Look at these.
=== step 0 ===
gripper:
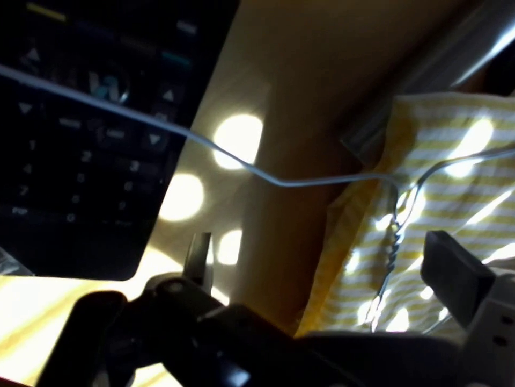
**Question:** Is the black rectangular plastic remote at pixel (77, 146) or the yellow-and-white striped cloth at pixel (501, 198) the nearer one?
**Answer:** The black rectangular plastic remote is the nearer one.

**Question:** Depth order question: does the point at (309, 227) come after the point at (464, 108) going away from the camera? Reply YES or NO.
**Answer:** YES.

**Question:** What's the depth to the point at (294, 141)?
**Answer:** 17.0 cm.

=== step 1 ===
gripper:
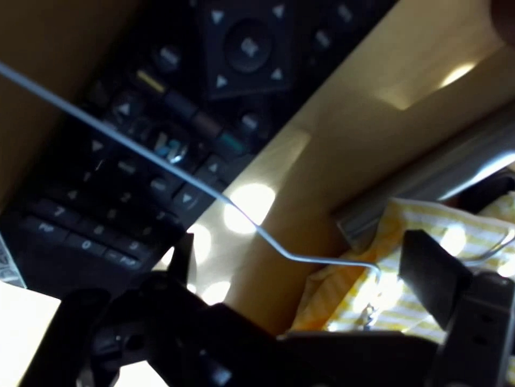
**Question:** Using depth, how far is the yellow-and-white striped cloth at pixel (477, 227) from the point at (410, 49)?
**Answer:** I get 8.9 cm.

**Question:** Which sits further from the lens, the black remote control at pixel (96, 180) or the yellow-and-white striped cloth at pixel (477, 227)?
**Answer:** The yellow-and-white striped cloth sits farther back.

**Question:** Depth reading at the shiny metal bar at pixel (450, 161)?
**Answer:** It's roughly 18.5 cm from the lens.

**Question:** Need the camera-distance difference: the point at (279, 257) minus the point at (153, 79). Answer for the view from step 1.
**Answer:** Roughly 9.7 cm farther from the camera.

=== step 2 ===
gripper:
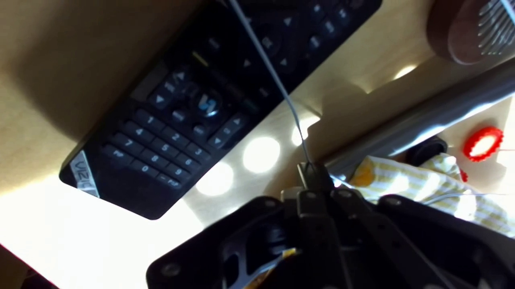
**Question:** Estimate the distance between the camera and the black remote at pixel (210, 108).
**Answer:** Depth: 13.8 cm.

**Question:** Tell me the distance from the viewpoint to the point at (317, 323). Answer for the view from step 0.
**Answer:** Approximately 19.4 cm.

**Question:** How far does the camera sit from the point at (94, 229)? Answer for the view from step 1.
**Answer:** 13.1 cm, roughly.

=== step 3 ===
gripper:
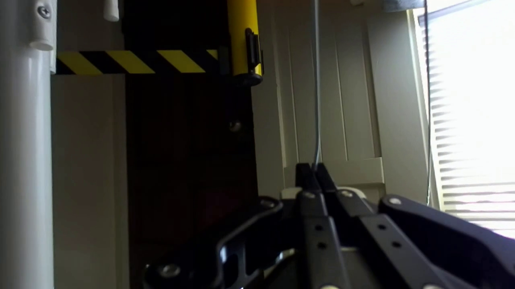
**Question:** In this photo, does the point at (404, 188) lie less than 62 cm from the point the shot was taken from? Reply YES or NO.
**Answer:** NO.

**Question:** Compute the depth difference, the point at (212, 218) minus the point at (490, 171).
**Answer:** by 53.9 cm

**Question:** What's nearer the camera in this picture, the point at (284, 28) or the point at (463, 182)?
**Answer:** That would be the point at (463, 182).

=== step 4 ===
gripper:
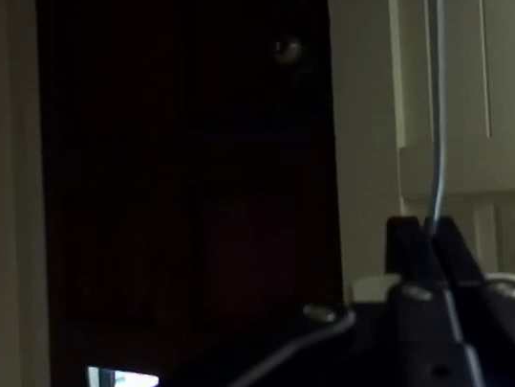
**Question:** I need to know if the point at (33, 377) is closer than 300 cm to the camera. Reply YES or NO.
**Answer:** YES.

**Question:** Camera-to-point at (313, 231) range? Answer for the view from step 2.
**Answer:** Somewhere near 9.5 cm.

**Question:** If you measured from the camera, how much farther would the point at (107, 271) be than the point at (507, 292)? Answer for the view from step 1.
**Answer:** Around 2.6 cm, I think.

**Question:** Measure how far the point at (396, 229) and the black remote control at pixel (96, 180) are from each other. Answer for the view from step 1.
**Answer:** I'd say 12.3 cm.

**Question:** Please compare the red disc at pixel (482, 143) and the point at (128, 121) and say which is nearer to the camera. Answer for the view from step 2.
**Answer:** Should be the point at (128, 121).

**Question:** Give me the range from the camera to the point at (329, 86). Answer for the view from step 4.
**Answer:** 118.5 cm.

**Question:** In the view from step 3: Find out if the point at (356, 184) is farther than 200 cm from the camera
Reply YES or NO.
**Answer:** NO.

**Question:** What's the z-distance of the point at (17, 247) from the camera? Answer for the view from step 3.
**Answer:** I'd say 22.2 cm.

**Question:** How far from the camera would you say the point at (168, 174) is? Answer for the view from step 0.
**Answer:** 13.0 cm from the camera.

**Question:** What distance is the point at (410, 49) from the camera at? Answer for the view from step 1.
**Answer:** Maybe 16.0 cm.

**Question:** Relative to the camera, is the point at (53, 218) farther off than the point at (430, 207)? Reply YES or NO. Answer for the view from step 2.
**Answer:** YES.

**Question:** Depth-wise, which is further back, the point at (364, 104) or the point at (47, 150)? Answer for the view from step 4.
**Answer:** It's the point at (47, 150).

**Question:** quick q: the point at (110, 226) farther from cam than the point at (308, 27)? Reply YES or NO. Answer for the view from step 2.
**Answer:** YES.

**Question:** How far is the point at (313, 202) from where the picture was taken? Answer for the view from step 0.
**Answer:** It's 19.6 cm away.

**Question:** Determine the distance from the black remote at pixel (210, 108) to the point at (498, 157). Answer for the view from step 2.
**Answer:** The distance is about 27.4 cm.

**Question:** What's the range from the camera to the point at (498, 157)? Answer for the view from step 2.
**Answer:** The depth is 26.8 cm.

